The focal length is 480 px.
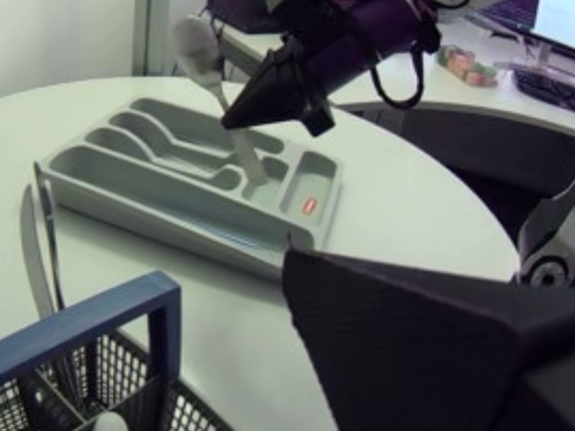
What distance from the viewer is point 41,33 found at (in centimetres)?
90.9

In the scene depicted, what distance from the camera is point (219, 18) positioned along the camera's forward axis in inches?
56.33

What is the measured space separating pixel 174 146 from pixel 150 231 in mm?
206

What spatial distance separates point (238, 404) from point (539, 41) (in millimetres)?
1784

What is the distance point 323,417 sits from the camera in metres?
0.420

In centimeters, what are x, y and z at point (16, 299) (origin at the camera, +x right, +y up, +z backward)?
(-26.9, -9.6, -43.5)

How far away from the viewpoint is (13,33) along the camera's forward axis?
2.678ft

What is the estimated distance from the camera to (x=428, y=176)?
2.737 ft

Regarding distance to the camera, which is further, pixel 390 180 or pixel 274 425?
pixel 390 180

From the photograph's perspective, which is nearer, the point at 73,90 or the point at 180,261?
the point at 180,261

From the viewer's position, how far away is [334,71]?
394mm

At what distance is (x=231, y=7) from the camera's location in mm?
1360

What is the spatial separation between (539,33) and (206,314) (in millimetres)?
1721

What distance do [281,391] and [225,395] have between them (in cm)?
5.2

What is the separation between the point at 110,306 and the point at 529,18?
186.4cm

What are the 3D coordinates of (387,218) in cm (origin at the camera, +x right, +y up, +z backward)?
(14.9, -0.8, -70.5)

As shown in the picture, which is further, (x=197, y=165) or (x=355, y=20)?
(x=197, y=165)

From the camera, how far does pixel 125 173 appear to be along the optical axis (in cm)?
60.4

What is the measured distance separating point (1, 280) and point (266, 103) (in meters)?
0.332

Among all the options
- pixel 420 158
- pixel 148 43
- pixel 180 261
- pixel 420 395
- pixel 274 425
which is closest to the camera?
pixel 420 395

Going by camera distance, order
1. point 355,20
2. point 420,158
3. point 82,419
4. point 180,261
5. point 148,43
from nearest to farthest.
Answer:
point 82,419 < point 355,20 < point 180,261 < point 420,158 < point 148,43

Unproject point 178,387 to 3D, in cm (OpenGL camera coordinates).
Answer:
(-6.3, -11.2, -29.3)

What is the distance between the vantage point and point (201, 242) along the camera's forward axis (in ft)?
1.721
